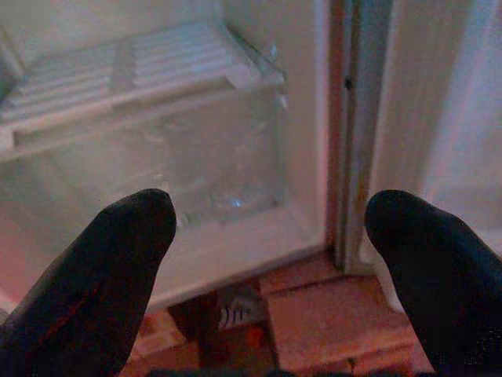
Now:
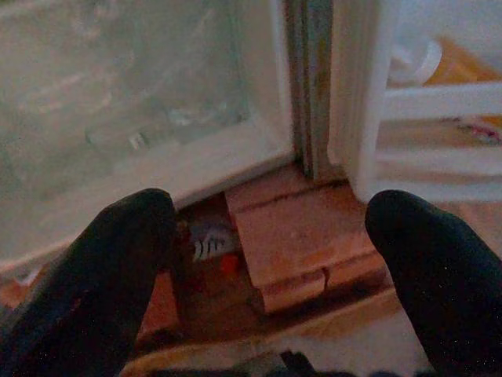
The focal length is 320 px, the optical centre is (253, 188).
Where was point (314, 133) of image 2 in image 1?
[347, 236]
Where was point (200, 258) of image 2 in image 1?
[225, 326]
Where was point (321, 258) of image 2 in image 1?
[348, 348]
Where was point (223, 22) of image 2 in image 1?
[270, 129]
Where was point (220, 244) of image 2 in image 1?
[245, 313]
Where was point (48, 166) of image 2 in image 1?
hidden
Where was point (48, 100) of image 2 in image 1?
[114, 190]
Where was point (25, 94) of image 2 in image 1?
[97, 185]
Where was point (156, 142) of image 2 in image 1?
[199, 223]
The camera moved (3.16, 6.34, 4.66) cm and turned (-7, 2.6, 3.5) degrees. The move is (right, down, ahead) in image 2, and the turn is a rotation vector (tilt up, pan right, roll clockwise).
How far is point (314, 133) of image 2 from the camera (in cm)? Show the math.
Match in image 1: (347, 236)
Lens distortion: small
Without the rotation = (347, 236) rotated by (7, -2.6, -3.5) degrees = (332, 191)
Shift in y = 191 − 133 = 58 px
Pixels from centre = 191 − 188 = 3 px
Depth = (focal length × move down − pixels from centre × move ahead) ÷ shift = (320 × 6.34 − 3 × 4.66) ÷ 58 = (2028.8 − 13.98) ÷ 58 = 2014.82 ÷ 58 = 34.7 cm
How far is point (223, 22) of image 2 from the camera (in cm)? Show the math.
Match in image 1: (270, 129)
Lens distortion: small
Without the rotation = (270, 129) rotated by (7, -2.6, -3.5) degrees = (251, 87)
Shift in y = 87 − 22 = 65 px
Pixels from centre = 87 − 188 = -101 px
Depth = (focal length × move down − pixels from centre × move ahead) ÷ shift = (320 × 6.34 − (-101) × 4.66) ÷ 65 = (2028.8 − (-470.66)) ÷ 65 = 2499.46 ÷ 65 = 38.5 cm
